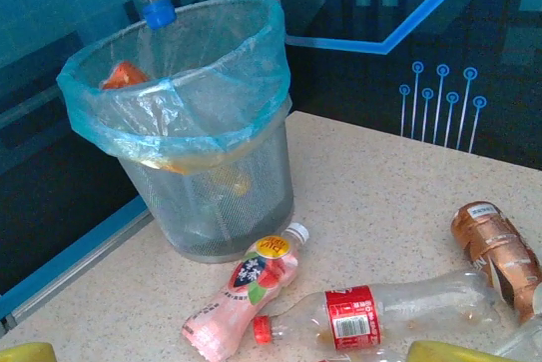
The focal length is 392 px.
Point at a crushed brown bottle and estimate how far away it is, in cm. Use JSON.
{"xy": [497, 248], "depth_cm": 40.5}
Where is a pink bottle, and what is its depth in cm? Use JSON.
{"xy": [247, 288], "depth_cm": 44.7}
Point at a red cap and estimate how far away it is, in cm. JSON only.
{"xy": [262, 329], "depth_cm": 42.1}
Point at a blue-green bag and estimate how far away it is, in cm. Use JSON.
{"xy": [184, 84], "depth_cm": 36.5}
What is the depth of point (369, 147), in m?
0.670
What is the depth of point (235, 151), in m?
0.423
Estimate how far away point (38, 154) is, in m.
0.615
